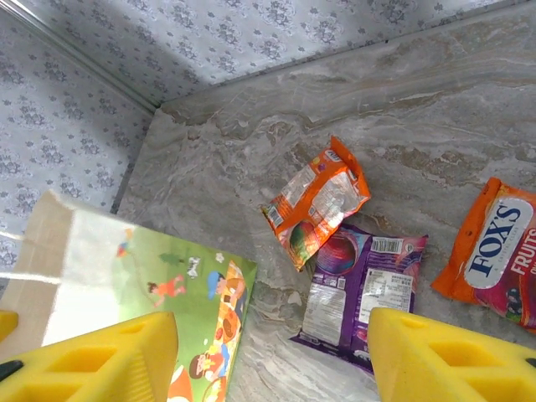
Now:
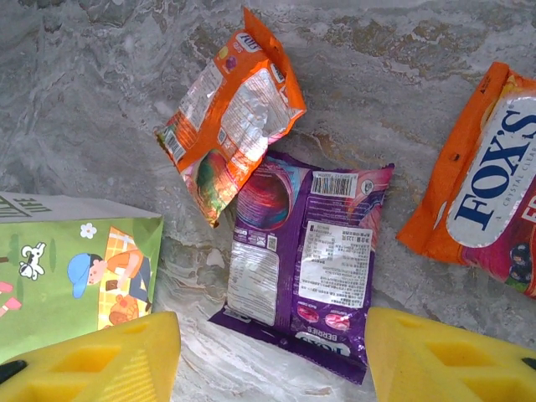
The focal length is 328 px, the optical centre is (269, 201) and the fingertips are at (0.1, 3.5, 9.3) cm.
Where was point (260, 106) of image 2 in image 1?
[339, 194]
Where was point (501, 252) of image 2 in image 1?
[500, 293]
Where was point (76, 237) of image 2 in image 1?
[214, 259]
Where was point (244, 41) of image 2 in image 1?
[331, 155]
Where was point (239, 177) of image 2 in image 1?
[322, 238]
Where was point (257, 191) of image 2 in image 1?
[333, 248]
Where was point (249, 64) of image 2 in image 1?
[334, 168]
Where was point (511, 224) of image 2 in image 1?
[504, 274]
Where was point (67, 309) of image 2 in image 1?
[204, 305]
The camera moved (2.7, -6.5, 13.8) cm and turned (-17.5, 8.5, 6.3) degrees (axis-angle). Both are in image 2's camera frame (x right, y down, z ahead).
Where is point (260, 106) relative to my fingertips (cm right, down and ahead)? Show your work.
In image 1: (339, 194)
Lens distortion: small
With the camera's turn undone = (339, 194) rotated by (17.5, -8.5, -6.3) degrees = (285, 86)
Shift in x = 285 - 260 = 25 px
Pixels from centre = 285 - 269 = 16 px
Depth = (focal length * move right - pixels from centre * move ahead) / shift = (328 * 2.7 - 16 * 13.8) / 25 = (885.6 - 220.8) / 25 = 664.8 / 25 = 26.6 cm
Right of the camera = (x - centre x) * depth / focal length = (260 - 269) * 26.6 / 328 = -0.7 cm
Down from the camera = (y - centre y) * depth / focal length = (106 - 201) * 26.6 / 328 = -7.7 cm
From the fingertips = (right, down, depth) - fingertips = (-0.7, -7.7, 26.6) - (0.1, 3.5, 9.3) = (-0.8, -11.2, 17.3) cm
Between the fingers? no
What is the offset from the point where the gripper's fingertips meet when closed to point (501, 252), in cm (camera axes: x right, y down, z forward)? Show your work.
In image 1: (500, 293)
Lens distortion: small
With the camera's turn undone = (500, 293) rotated by (17.5, -8.5, -6.3) degrees = (431, 167)
Shift in y = 167 - 252 = -85 px
Pixels from centre = 167 - 201 = -34 px
Depth = (focal length * move down - pixels from centre * move ahead) / shift = (328 * (-6.5) - (-34) * 13.8) / (-85) = (-2132 - (-469.2)) / (-85) = -1662.8 / (-85) = 19.6 cm
Right of the camera ≈ 14.1 cm
Down from the camera ≈ 3.1 cm
From the fingertips = (right, down, depth) - fingertips = (14.1, 3.1, 19.6) - (0.1, 3.5, 9.3) = (14.0, -0.4, 10.3) cm
Between the fingers? no
